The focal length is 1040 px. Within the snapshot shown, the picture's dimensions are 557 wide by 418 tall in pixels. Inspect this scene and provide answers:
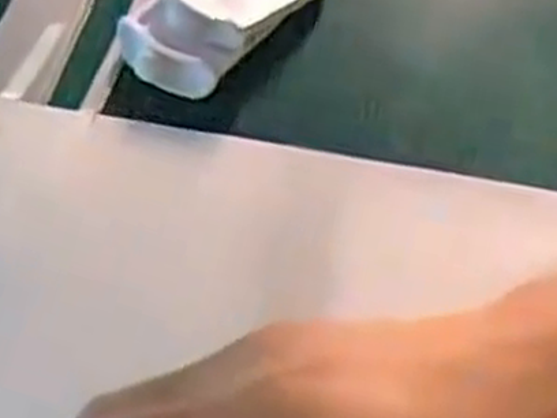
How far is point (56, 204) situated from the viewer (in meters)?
0.480

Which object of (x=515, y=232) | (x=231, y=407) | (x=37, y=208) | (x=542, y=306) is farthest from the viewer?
(x=37, y=208)

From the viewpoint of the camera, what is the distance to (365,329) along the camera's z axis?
0.949 ft

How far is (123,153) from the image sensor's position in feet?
1.561

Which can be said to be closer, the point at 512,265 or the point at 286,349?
the point at 286,349

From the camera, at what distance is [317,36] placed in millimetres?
536

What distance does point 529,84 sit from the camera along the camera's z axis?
54.2cm

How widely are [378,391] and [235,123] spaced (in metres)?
0.320

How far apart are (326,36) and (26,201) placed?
0.174m

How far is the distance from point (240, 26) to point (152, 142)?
0.067m

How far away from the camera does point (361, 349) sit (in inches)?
10.86

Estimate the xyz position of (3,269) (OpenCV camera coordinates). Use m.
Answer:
(-0.127, 0.028, 0.480)

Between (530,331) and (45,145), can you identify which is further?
(45,145)

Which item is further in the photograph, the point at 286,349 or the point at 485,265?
the point at 485,265

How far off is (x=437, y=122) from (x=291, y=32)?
0.092 meters

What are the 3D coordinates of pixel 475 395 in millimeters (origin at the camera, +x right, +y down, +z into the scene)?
(48, 45, 254)

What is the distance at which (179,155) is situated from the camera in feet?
1.546

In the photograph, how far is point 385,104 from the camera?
0.553m

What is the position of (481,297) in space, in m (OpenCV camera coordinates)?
(0.086, 0.037, 0.442)

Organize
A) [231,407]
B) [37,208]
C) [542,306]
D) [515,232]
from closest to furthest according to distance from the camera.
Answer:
[231,407] < [542,306] < [515,232] < [37,208]

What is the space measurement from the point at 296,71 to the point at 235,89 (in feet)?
0.112

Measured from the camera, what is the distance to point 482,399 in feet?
0.827

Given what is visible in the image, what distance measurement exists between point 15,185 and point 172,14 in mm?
108
